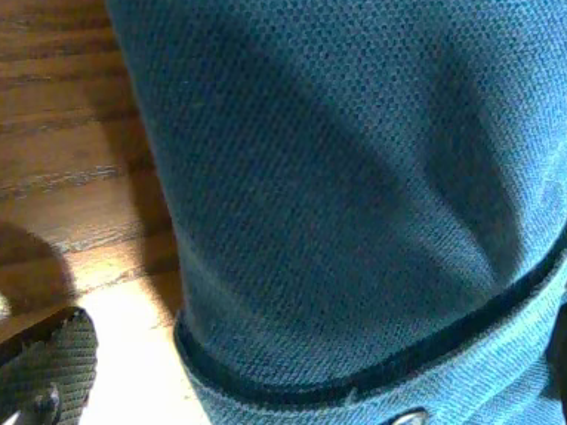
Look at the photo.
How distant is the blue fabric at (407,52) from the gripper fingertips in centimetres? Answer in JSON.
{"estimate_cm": 5.6}
